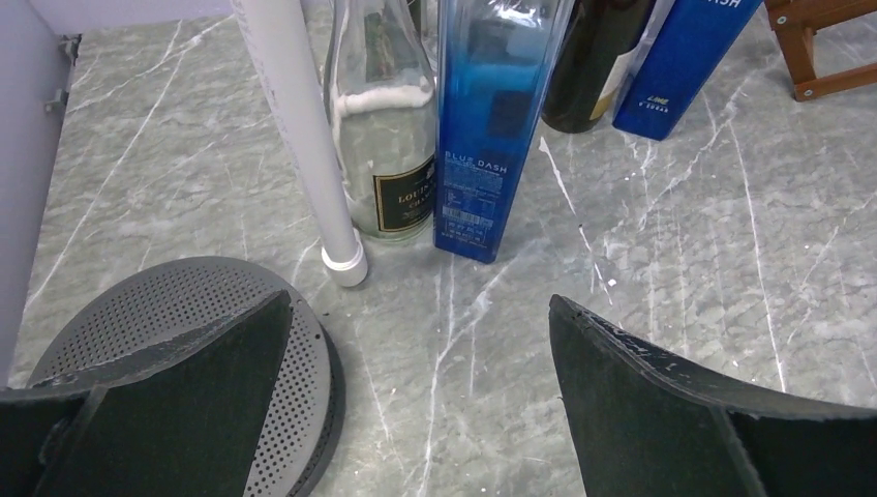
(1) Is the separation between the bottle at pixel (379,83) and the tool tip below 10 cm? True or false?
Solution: False.
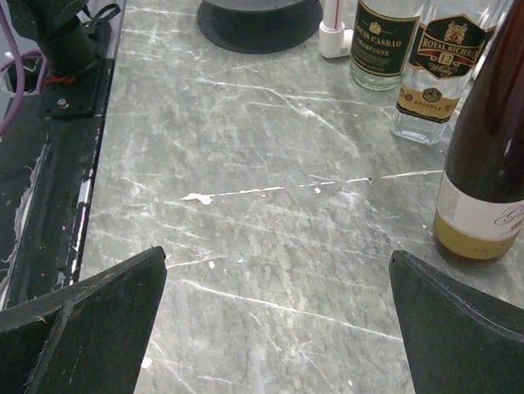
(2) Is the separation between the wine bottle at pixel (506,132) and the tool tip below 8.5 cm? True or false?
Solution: False.
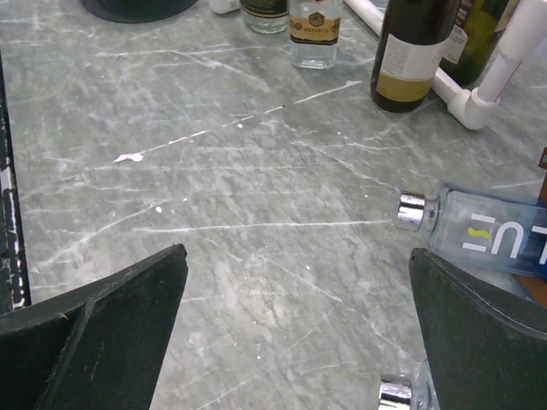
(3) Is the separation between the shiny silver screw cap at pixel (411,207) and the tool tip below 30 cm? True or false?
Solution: True.
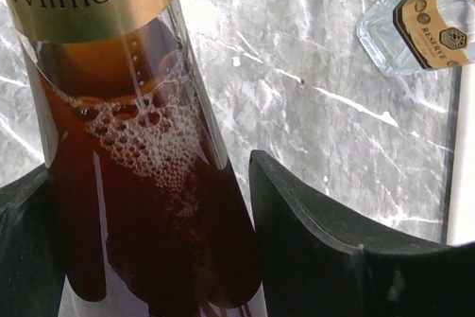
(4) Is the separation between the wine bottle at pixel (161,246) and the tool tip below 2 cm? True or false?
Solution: False.
